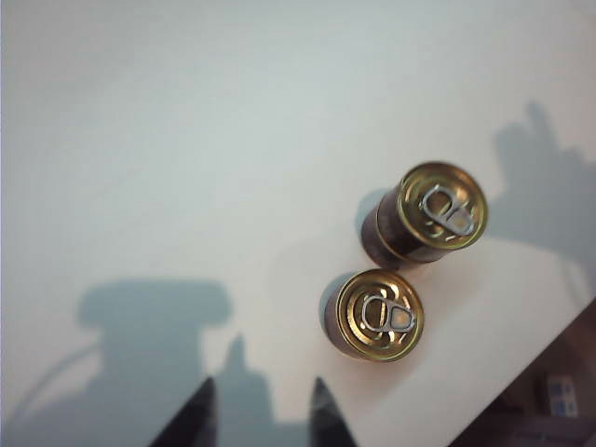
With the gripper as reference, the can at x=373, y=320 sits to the right.
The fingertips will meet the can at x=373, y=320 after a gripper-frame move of 4.8 cm to the right, 9.2 cm down and 12.7 cm forward.
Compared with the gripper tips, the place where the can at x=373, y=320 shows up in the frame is higher.
